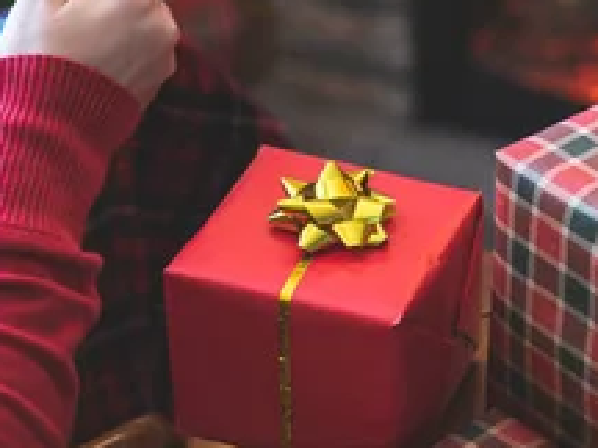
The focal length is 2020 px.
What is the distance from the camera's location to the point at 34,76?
122 centimetres

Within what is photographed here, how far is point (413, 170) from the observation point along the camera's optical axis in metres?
2.81

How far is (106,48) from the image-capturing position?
4.01 feet

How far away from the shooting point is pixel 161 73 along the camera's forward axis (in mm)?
1263

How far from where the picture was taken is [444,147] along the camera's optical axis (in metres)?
2.85

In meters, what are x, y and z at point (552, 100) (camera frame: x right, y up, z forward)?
(0.35, 0.17, 2.79)

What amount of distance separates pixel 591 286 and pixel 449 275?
13 cm

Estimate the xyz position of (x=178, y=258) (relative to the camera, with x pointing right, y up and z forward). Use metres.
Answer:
(-0.08, -0.02, 1.30)

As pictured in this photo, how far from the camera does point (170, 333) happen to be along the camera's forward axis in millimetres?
1321

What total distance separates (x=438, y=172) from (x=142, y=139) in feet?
4.58

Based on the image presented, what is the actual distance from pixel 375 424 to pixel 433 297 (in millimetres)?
91

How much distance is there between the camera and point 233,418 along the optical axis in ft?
4.40

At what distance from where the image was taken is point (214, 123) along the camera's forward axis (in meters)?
1.47

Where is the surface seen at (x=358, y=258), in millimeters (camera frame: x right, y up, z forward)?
(38, -22, 1295)

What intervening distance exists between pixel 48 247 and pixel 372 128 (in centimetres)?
172

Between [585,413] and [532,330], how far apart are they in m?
0.06

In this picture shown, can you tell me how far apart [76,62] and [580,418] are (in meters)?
0.38

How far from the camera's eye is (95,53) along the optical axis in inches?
48.1
